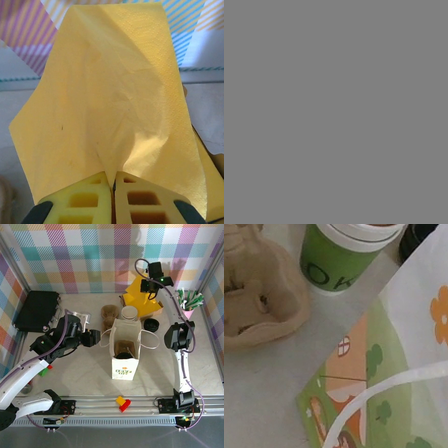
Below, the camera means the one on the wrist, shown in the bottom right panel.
Input: How far into the scene is the carrier @ (225, 246), counting from the camera?
Output: 36.7 centimeters
Input: How far does the camera sit from point (290, 397)?
Output: 38.1 centimeters
Input: Does point (440, 284) appear deeper in the image than point (363, 426)? True or false?
Output: false
Input: In three-dimensional space, how far apart are point (290, 397) and the carrier @ (225, 246)?
Output: 15.0 centimeters
Input: Is the separation between point (417, 328) and the camera under 9 centimeters? True or false?
Output: false
